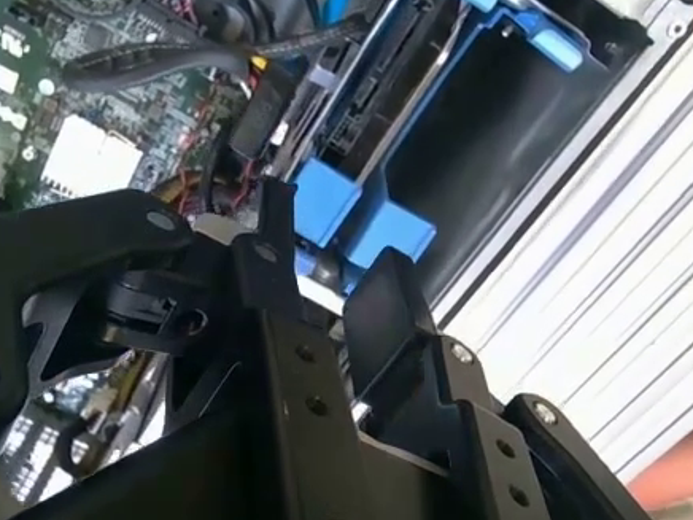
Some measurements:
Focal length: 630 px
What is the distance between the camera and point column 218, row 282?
0.114 metres
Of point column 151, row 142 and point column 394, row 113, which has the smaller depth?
point column 394, row 113
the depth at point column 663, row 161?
0.373 metres
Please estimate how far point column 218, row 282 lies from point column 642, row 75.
0.145 metres
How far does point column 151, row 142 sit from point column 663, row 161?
0.293 metres
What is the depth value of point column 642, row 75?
0.189 metres
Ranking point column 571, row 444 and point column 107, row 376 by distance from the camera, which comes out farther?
point column 107, row 376
